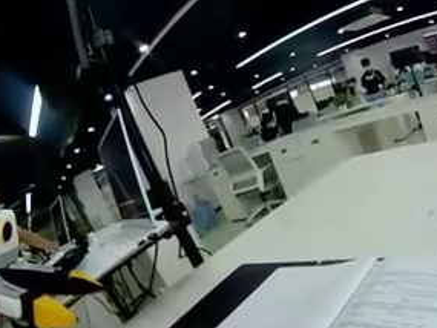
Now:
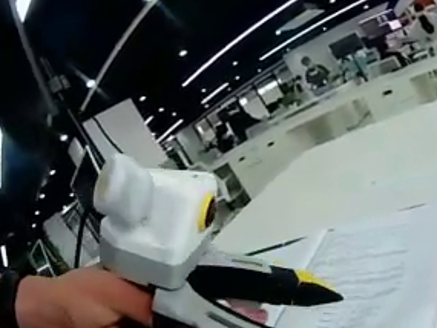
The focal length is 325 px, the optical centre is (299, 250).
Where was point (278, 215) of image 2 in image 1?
[315, 225]
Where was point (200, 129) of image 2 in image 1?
[246, 113]
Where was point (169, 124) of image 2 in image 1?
[216, 103]
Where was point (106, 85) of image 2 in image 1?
[160, 51]
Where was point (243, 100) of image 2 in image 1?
[293, 92]
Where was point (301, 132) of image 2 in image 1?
[349, 135]
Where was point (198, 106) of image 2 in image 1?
[248, 90]
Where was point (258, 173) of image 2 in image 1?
[298, 170]
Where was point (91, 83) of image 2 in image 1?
[144, 48]
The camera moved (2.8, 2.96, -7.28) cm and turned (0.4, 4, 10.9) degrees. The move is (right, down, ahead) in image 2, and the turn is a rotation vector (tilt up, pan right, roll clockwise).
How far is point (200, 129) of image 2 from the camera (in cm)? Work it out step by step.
Match in image 1: (246, 113)
Lens distortion: too large to triangulate
Depth by eye ≈ 527.3 cm
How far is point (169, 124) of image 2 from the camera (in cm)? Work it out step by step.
Match in image 1: (216, 103)
Lens distortion: too large to triangulate
Depth by eye ≈ 516.0 cm
